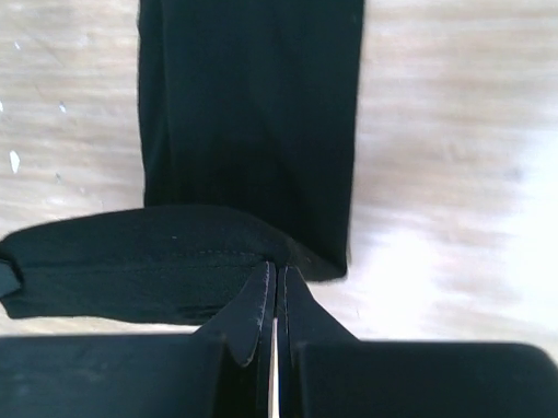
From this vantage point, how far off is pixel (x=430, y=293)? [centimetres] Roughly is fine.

26 centimetres or so.

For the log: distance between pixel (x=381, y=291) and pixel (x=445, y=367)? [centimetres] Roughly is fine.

About 24 centimetres.

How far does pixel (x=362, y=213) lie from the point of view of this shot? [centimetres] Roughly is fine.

26 centimetres from the camera.

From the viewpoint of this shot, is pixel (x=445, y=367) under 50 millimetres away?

Yes.

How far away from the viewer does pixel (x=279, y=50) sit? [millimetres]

I'd say 249 millimetres.

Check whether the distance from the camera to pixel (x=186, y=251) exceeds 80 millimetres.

Yes.

